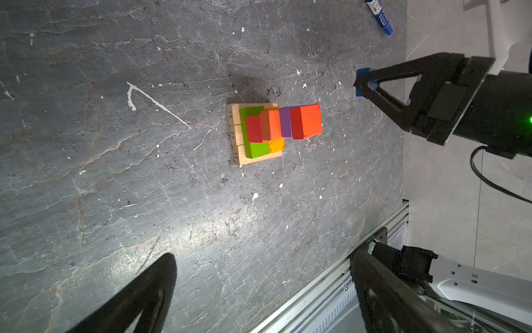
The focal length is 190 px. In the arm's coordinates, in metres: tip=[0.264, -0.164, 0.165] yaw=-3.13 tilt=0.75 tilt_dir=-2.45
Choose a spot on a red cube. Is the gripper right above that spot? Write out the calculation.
Red cube: pixel (306, 121)
Spot straight below the gripper: (185, 201)
Offset right in the image ≈ 0.087 m
Offset up in the image ≈ 0.083 m
Image right, in the arm's axes = (cos(yaw), sin(yaw)) = (cos(-3.13), sin(-3.13)) = (-1.000, -0.012)
Image up, in the arm's axes = (-sin(yaw), cos(yaw)) = (0.012, -1.000)
Move = offset right × image right + offset up × image up = 0.087 × (-1.000, -0.012) + 0.083 × (0.012, -1.000) = (-0.086, -0.084) m
New position = tip + move = (0.264, -0.164) + (-0.086, -0.084) = (0.178, -0.248) m
Distance to move = √((-0.086)² + (-0.084)²) = 0.120 m
Lined up (within 0.02 m)? 0.120 ≥ 0.02, so no
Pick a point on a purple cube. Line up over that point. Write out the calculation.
Purple cube: pixel (285, 121)
Spot straight below the gripper: (185, 201)
Offset right in the image ≈ 0.078 m
Offset up in the image ≈ 0.084 m
Image right, in the arm's axes = (cos(yaw), sin(yaw)) = (cos(-3.13), sin(-3.13)) = (-1.000, -0.012)
Image up, in the arm's axes = (-sin(yaw), cos(yaw)) = (0.012, -1.000)
Move = offset right × image right + offset up × image up = 0.078 × (-1.000, -0.012) + 0.084 × (0.012, -1.000) = (-0.077, -0.085) m
New position = tip + move = (0.264, -0.164) + (-0.077, -0.085) = (0.187, -0.249) m
Distance to move = √((-0.077)² + (-0.085)²) = 0.115 m
Already lined up (within 0.02 m)? 0.115 ≥ 0.02, so no
